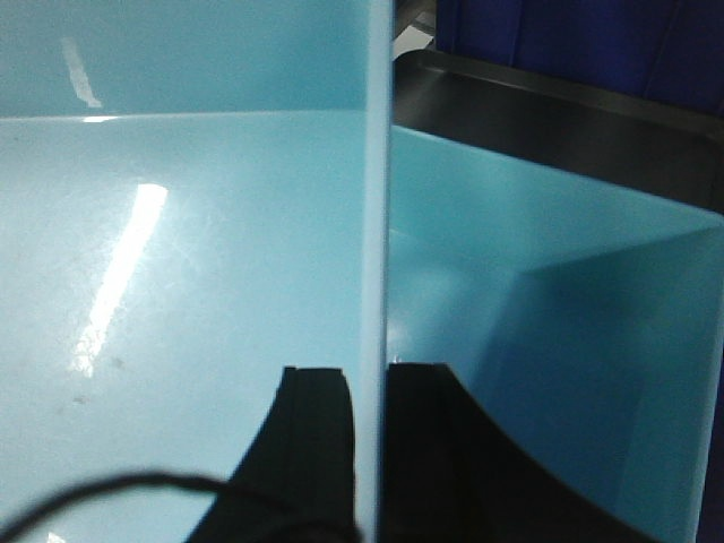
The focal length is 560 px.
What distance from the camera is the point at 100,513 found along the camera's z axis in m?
0.17

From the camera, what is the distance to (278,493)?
69 mm

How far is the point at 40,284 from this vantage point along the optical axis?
0.20 metres

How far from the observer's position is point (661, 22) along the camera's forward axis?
18.57 inches

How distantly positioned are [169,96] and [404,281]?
228mm

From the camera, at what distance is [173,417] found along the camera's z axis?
178mm

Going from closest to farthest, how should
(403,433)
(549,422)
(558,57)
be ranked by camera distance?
(403,433) → (549,422) → (558,57)

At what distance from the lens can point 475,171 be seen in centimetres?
34.2

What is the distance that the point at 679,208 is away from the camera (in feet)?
0.98

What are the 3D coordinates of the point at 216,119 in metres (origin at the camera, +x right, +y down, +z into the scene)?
(-0.056, -0.051, 0.216)

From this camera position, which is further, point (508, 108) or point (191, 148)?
point (508, 108)

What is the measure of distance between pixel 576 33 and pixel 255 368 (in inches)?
18.95

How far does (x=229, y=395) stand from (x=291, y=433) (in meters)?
0.10

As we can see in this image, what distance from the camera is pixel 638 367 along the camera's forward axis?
0.35m

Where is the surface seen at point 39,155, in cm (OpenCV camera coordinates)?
(-12.6, -3.8, 22.1)

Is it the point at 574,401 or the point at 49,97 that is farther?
the point at 574,401

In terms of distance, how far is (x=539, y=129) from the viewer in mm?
529

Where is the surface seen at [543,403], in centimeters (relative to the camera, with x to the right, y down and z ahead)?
(11.0, 9.2, 34.1)

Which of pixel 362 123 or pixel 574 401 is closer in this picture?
pixel 362 123

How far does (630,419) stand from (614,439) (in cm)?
1.6

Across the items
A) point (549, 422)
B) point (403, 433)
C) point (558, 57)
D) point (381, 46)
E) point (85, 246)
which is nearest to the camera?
point (403, 433)

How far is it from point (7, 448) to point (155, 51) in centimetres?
14.4
